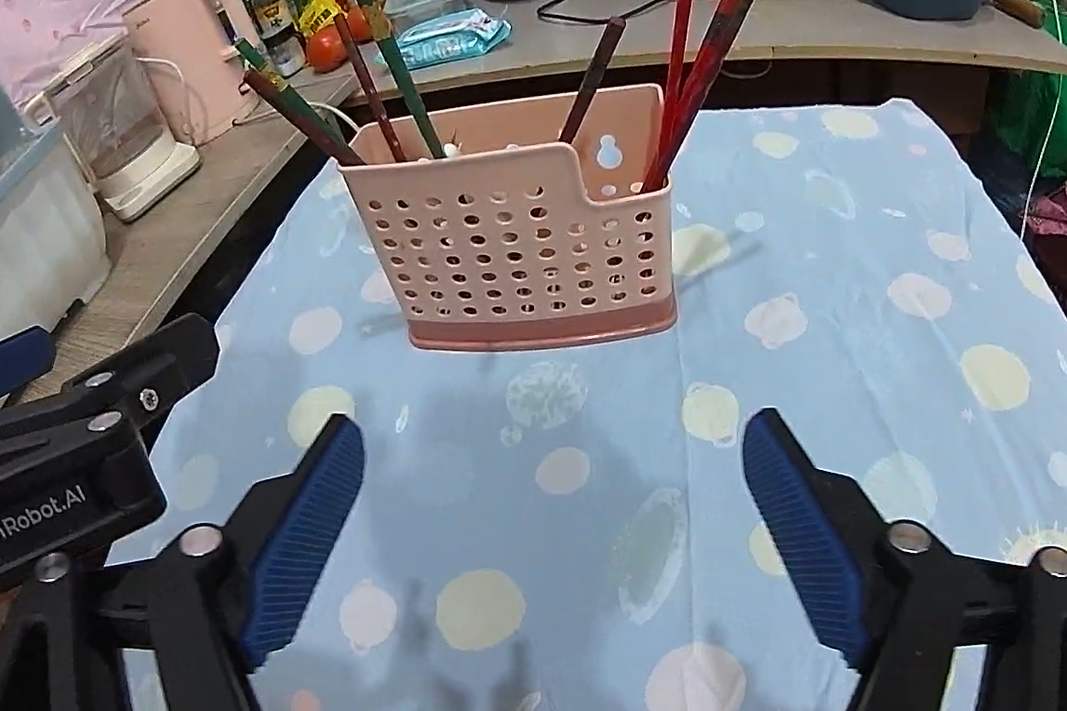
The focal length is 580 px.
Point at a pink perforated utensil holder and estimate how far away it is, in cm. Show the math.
Position in the image: (526, 240)
Endpoints: (373, 242), (669, 207)
Apparent size = sqrt((669 - 373)^2 + (242 - 207)^2) = 298 px
True size ≈ 17.8 cm
Distance = focal length * true size / apparent size = 580 * 17.8 / 298 = 34.6 cm
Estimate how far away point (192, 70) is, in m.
0.659
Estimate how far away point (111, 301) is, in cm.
46.2
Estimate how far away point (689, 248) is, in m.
0.425
